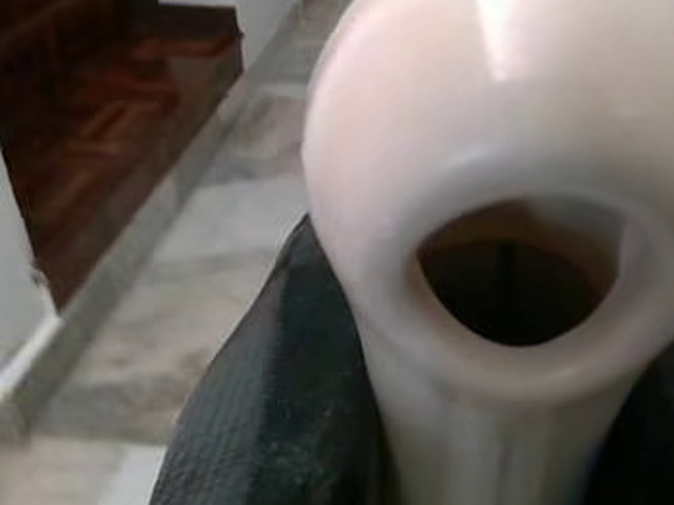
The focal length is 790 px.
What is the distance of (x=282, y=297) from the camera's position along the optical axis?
0.07m

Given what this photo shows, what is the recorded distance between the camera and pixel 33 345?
1.08 m

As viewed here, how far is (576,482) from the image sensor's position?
0.226 ft

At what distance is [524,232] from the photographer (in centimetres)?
5.9

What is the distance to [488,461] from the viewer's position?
63 millimetres

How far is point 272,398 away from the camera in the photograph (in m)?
0.06

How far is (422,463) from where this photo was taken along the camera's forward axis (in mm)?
67

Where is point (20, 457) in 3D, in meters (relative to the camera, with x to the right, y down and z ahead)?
(-0.395, 0.255, 1.049)

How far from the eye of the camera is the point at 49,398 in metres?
1.12

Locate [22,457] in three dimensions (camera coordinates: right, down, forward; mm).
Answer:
(-393, 255, 1049)
